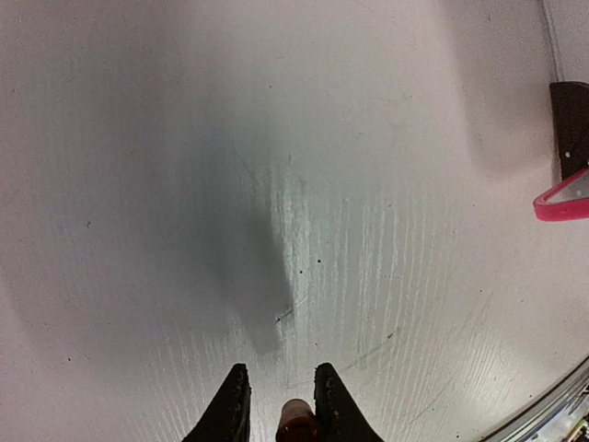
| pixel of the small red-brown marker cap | (296, 422) |
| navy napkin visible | no |
